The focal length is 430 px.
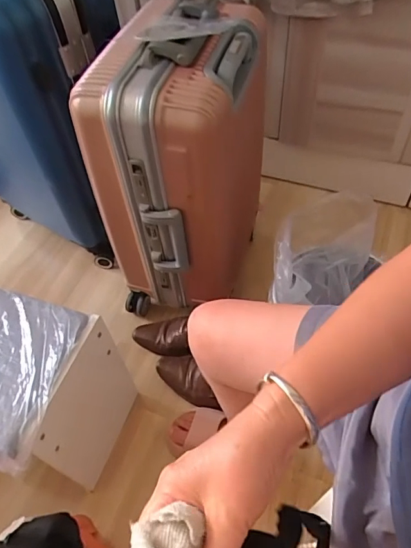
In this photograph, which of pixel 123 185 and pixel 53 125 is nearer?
pixel 123 185

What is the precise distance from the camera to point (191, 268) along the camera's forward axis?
898 mm

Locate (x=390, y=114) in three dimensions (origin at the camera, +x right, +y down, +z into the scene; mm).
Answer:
(495, -424, 1152)

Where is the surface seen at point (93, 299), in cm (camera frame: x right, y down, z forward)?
(-30.8, 7.2, 118.5)

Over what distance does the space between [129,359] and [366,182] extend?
0.890 metres

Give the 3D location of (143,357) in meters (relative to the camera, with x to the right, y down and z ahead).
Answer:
(-0.153, 0.208, 1.067)

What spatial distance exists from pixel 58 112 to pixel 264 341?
658mm

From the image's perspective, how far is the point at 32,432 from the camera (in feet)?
1.970

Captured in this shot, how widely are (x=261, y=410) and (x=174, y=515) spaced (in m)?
0.077

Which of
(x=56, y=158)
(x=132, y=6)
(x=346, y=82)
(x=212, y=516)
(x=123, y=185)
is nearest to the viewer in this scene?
(x=212, y=516)

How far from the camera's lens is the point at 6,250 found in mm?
1711

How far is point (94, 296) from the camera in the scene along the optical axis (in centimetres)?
119.0

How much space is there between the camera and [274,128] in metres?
1.305

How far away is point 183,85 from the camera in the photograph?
0.643 m

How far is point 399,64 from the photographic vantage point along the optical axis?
1051 millimetres

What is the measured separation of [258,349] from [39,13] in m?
0.702

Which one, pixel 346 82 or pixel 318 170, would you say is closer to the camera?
pixel 346 82

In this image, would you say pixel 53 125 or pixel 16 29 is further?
pixel 53 125

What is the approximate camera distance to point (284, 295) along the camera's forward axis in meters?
0.675

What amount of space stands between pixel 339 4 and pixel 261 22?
0.847 ft

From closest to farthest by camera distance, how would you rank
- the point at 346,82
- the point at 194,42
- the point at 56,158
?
the point at 194,42 < the point at 56,158 < the point at 346,82

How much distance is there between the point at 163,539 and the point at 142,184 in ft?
1.933

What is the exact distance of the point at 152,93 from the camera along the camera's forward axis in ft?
2.107
